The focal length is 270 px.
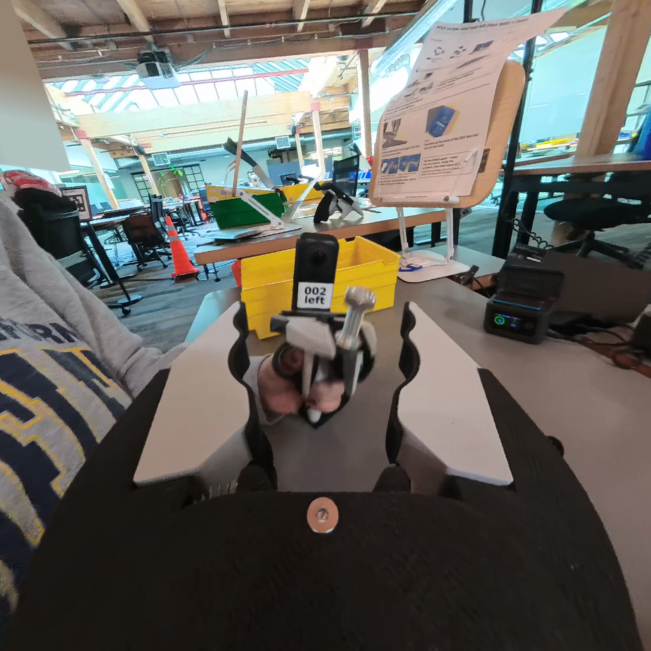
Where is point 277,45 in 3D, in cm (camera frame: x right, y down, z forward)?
(-83.0, -484.6, 472.3)

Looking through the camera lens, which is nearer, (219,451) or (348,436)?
(219,451)

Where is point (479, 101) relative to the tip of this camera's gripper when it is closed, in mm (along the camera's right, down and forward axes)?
(284, -399, 348)

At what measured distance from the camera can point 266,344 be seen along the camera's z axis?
0.480 metres

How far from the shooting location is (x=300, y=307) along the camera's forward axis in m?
0.310

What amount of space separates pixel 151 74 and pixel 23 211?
3.962 m

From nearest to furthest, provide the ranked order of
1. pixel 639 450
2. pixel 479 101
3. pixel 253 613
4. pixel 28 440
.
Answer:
pixel 253 613 < pixel 28 440 < pixel 639 450 < pixel 479 101

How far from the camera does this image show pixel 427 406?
0.250 ft

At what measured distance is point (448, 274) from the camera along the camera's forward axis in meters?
0.631

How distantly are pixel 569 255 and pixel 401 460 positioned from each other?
60.4cm

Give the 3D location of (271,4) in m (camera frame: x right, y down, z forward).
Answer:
(-0.860, -5.129, 4.370)

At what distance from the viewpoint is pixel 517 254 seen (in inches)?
22.70

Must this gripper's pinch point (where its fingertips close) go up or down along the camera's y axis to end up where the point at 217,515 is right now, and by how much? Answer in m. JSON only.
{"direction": "down", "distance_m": 0.048}

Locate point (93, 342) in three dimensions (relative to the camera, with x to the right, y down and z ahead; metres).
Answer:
(-0.241, 0.018, 0.284)

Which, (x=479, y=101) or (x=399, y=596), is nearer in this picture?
(x=399, y=596)

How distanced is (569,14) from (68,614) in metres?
6.772

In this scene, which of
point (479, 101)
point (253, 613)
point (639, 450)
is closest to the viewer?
point (253, 613)

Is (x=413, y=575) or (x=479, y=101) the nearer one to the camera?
(x=413, y=575)

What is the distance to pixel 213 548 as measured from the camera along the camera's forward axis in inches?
1.81

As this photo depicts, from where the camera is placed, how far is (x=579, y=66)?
3172mm

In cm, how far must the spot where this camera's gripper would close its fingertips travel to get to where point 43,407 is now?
19.7

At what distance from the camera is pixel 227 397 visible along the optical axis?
7.9 cm

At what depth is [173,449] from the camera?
6.6 centimetres

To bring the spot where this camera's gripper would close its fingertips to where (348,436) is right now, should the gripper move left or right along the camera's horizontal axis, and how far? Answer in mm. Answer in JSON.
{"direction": "right", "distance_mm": 24}

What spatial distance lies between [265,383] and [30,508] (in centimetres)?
17.0

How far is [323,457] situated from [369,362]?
117 mm

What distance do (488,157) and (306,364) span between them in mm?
559
